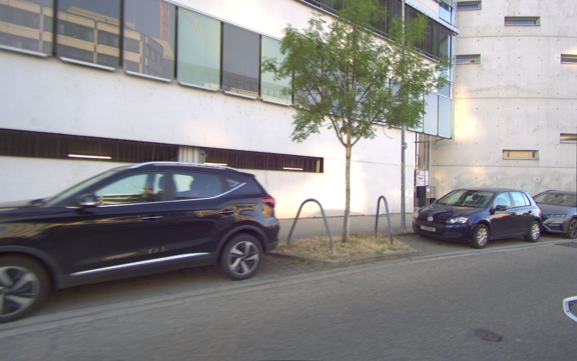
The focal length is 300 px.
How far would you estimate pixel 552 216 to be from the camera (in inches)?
368

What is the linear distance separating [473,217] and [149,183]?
7223 mm

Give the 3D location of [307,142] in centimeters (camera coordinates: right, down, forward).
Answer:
(66, -151, 1150)

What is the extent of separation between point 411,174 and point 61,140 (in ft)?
54.3

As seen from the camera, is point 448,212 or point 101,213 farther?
point 448,212

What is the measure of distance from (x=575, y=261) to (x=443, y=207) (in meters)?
2.64

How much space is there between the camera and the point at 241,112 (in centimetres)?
991

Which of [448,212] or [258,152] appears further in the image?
[258,152]

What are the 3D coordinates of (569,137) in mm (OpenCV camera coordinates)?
(17168, -2694, 18197)

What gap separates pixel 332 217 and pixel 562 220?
7139 millimetres

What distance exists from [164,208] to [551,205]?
11.7 m

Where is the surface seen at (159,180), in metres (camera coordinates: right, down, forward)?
(-1.74, -0.03, 3.92)

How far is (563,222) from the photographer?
9.41 meters

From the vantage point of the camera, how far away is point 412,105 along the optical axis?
5.74 meters

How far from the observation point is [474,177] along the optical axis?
59.5ft

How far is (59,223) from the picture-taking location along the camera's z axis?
314cm

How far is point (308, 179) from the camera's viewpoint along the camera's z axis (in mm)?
11544

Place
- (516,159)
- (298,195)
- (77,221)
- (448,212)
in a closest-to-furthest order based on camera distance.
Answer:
(77,221) → (448,212) → (298,195) → (516,159)

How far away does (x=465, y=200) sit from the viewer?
9.30m

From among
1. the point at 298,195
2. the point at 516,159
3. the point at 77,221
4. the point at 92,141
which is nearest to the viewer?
the point at 77,221

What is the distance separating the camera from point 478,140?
1812cm

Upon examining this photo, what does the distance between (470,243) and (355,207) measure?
5.87 metres

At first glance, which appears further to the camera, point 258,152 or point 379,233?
point 258,152
